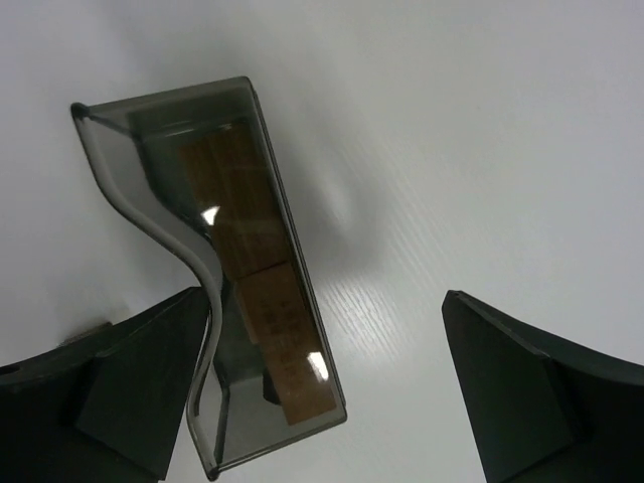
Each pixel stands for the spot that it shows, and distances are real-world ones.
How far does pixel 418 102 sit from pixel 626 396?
0.20 m

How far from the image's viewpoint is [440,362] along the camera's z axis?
252 mm

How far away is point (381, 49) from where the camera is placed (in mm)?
220

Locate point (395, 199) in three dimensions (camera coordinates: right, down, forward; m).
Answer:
(0.039, -0.027, 0.233)

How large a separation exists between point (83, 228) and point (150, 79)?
8.9cm

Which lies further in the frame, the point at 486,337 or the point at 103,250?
the point at 103,250

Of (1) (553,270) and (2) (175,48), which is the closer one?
(2) (175,48)

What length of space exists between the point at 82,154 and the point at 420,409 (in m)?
0.25

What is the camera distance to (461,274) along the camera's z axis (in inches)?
9.63

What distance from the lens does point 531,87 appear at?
232 millimetres

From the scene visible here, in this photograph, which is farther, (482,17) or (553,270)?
(553,270)

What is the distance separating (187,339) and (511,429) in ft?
0.33

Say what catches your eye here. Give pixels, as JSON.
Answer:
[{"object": "smoky translucent bin", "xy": [152, 201]}]

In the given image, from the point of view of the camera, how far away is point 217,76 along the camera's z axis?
0.700 feet

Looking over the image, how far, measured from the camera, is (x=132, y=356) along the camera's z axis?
9.6 centimetres

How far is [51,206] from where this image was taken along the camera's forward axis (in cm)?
21.3

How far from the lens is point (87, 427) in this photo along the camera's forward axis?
0.08 metres

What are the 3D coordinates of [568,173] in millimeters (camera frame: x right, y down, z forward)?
(148, -45, 243)
